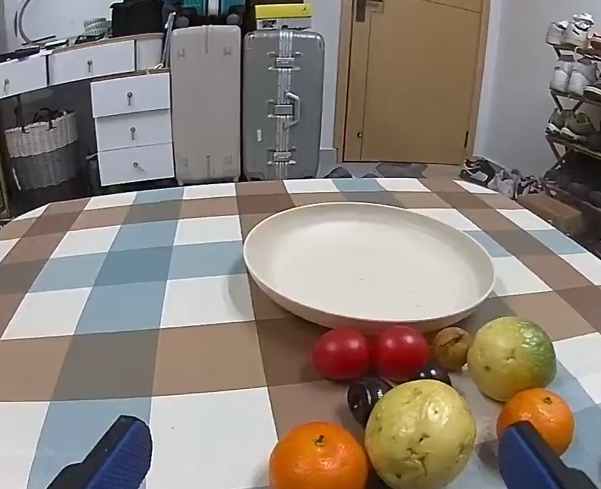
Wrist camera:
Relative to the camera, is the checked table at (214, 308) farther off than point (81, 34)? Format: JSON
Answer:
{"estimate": false}
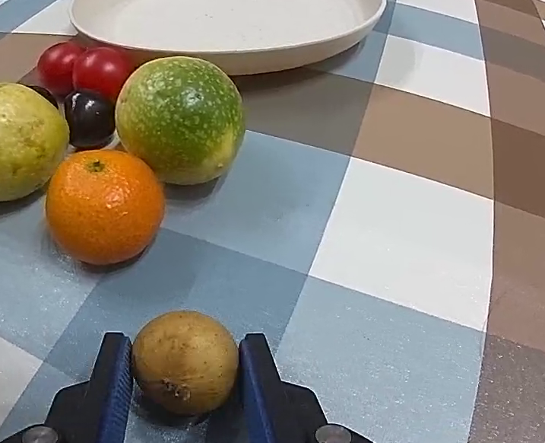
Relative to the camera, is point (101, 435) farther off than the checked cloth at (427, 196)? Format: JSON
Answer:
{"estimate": false}
